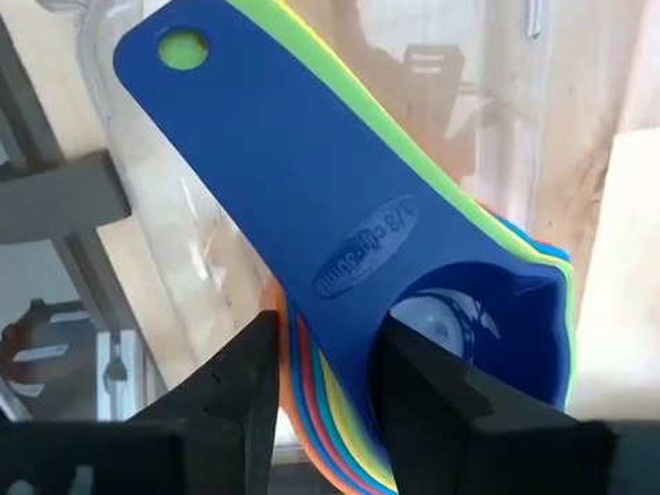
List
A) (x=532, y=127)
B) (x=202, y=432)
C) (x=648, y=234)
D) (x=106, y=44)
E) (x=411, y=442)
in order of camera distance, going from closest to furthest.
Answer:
1. (x=202, y=432)
2. (x=411, y=442)
3. (x=106, y=44)
4. (x=532, y=127)
5. (x=648, y=234)

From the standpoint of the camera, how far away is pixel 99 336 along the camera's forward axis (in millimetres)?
188

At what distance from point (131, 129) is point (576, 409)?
0.237m

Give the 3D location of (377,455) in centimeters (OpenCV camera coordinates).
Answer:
(1.0, 4.4, 9.4)

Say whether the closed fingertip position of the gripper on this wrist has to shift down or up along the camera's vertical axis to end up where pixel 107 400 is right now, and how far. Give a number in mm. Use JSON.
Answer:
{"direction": "down", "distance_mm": 49}

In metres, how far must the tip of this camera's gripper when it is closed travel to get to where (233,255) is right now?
0.074

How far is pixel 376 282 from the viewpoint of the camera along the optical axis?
0.090 meters

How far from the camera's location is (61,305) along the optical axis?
178 millimetres

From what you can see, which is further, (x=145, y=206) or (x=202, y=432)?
(x=145, y=206)

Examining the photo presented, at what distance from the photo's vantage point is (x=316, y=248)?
0.281ft

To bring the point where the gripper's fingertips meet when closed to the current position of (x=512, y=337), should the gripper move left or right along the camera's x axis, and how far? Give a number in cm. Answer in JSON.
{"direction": "right", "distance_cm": 4.4}

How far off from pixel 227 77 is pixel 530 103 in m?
0.107

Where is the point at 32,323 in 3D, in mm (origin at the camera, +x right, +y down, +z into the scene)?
(-131, 34, 182)

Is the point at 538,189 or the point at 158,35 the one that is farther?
the point at 538,189

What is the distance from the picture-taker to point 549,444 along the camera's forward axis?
0.046 meters

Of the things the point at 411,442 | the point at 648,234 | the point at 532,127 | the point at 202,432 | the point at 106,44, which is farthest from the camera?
the point at 648,234

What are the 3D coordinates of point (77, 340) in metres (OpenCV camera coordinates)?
(-0.113, 0.042, 0.188)

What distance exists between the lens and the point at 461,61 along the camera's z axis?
141mm

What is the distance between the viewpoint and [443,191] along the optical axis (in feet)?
0.313

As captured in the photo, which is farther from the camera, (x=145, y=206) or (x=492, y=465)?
(x=145, y=206)

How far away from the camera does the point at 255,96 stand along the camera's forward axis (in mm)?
86

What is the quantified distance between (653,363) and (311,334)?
199 mm

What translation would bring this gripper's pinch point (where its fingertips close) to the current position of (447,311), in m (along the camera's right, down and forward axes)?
(0.030, -0.003, 0.004)

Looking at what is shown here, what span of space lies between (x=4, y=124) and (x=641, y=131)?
0.212 m

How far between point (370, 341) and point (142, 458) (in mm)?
61

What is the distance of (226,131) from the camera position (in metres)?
0.083

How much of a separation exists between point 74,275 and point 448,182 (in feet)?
0.494
